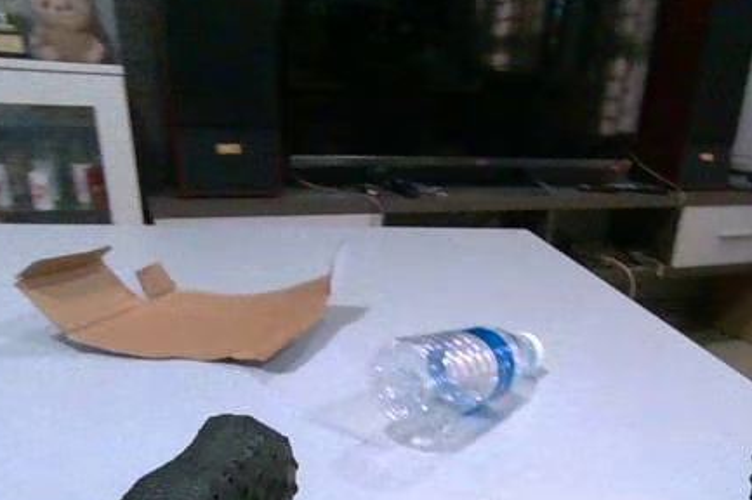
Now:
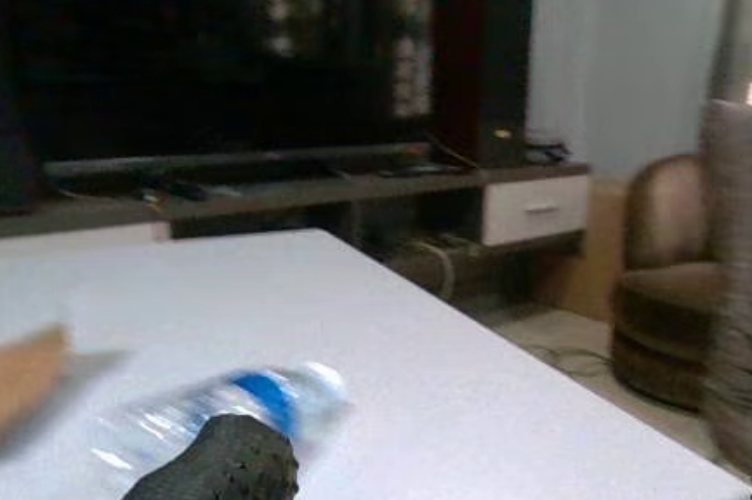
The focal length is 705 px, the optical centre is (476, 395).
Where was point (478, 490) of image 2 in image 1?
[651, 456]
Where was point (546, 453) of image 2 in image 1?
[717, 438]
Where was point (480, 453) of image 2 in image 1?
[656, 428]
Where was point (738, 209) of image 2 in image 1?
out of view
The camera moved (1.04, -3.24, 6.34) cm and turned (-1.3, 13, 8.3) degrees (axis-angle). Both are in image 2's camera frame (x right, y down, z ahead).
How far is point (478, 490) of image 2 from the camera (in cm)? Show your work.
Match in image 1: (651, 456)
Lens distortion: small
Corrected for the turn = (651, 456) rotated by (1.3, -13, -8.3) degrees = (494, 425)
Disparity in y = 425 − 490 = -65 px
Pixels from centre = 425 − 395 = 30 px
Depth = (focal length × move down − pixels from centre × move ahead) / disparity = (705 × (-3.24) − 30 × 6.34) / (-65) = (-2284.2 − 190.2) / (-65) = -2474.4 / (-65) = 38.1 cm
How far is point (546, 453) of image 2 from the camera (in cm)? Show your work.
Match in image 1: (717, 438)
Lens distortion: small
Corrected for the turn = (717, 438) rotated by (1.3, -13, -8.3) degrees = (551, 398)
Disparity in y = 398 − 453 = -55 px
Pixels from centre = 398 − 395 = 3 px
Depth = (focal length × move down − pixels from centre × move ahead) / disparity = (705 × (-3.24) − 3 × 6.34) / (-55) = (-2284.2 − 19.02) / (-55) = -2303.22 / (-55) = 41.9 cm
